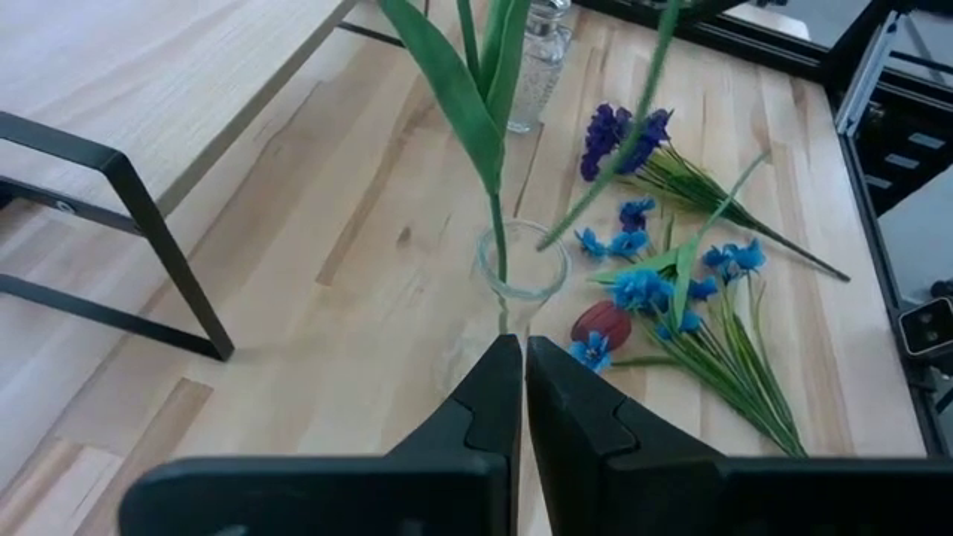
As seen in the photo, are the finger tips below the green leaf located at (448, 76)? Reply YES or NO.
YES
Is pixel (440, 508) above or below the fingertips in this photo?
below
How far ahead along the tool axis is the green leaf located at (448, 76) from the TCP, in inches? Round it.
3 inches
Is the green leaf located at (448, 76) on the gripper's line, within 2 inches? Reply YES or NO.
NO
